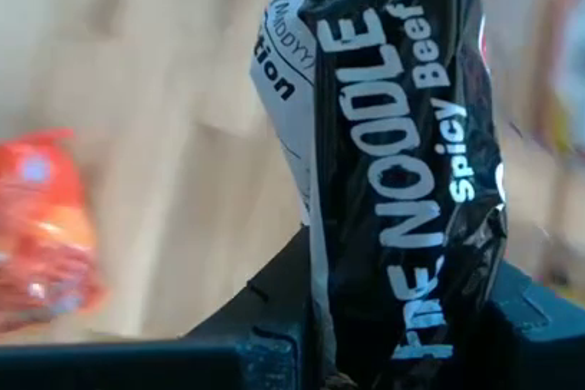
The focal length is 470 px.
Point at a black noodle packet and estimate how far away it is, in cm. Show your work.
Position in the image: (372, 73)
Edges: (293, 169), (499, 159)
Size in the image = √((499 − 293)² + (169 − 159)²) = 206 px
True size ≈ 3.0 cm
Distance from the camera = focal length × true size ÷ size in the image = 470 × 3.0 ÷ 206 = 6.8 cm
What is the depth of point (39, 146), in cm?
27.3
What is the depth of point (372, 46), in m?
0.062
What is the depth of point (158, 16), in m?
0.302
